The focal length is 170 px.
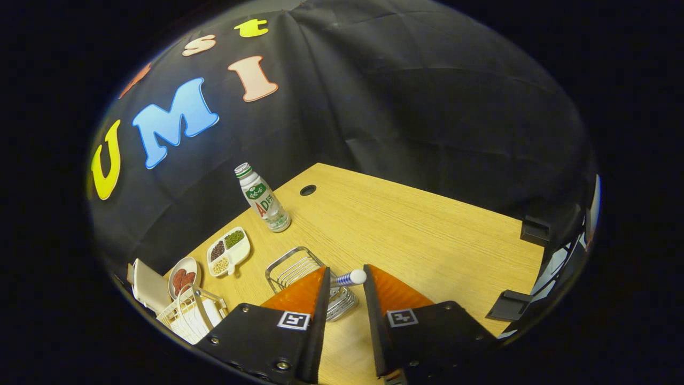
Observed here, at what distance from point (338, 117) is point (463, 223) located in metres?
0.73

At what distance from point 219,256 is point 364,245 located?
37.8 cm

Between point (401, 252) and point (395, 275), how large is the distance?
0.167ft

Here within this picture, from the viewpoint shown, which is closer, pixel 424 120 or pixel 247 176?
pixel 247 176

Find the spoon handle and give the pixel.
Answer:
[350, 278]

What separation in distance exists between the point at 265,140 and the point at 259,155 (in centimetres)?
7.9

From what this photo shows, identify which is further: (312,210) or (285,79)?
(285,79)

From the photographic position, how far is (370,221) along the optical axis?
0.36 meters

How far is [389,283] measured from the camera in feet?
0.35

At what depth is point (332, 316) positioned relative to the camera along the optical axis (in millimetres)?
182

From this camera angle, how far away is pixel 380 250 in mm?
292

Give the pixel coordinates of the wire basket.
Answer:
[290,271]

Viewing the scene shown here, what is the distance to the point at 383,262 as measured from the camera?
26.9cm

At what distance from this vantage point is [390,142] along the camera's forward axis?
700mm

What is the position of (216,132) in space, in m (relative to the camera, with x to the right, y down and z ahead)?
(-0.501, -0.297, 0.486)

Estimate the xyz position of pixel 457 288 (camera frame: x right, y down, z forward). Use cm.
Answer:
(15.9, 14.7, 18.3)

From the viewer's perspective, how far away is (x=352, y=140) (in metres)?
0.79

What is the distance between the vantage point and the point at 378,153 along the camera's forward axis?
0.77 meters

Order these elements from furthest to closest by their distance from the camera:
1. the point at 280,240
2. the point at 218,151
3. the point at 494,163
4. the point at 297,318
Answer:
the point at 218,151 > the point at 494,163 > the point at 280,240 > the point at 297,318
